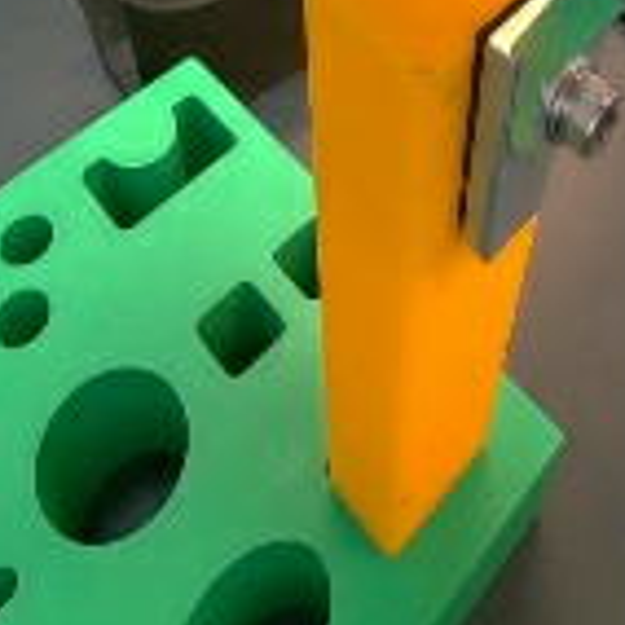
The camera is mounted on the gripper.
**Question:** Looking at this photo, what's the depth of pixel (437, 244)? Measure in m. Tell me briefly.
**Answer:** The depth is 0.141 metres.

**Question:** Estimate how far from the lens pixel (301, 99) is. Measure in m. Tell me briefly.
**Answer:** Depth: 0.408 metres.

**Question:** What distance separates pixel (305, 587) from the camera? Measure in m. Tell me briefly.
**Answer:** Pixel (305, 587) sits about 0.253 metres away.

**Question:** Let me know how far beyond pixel (411, 477) pixel (297, 407) sits along the viewing direction. Measure in m. Tell me briefly.
**Answer:** That's about 0.056 metres.

**Question:** Find the distance between pixel (125, 46) and the camera. Measure in m. Tell me briefly.
**Answer:** Maybe 0.430 metres.

**Question:** what depth is pixel (420, 591) at
Measure in m. Tell me briefly.
**Answer:** 0.220 metres from the camera.

**Question:** Please estimate how far pixel (420, 591) lies from pixel (301, 99). Measure in m. Tell me briefly.
**Answer:** I get 0.252 metres.

**Question:** Say how far pixel (125, 46) is from pixel (297, 407). Measure in m. Tell me briefly.
**Answer:** Somewhere around 0.253 metres.

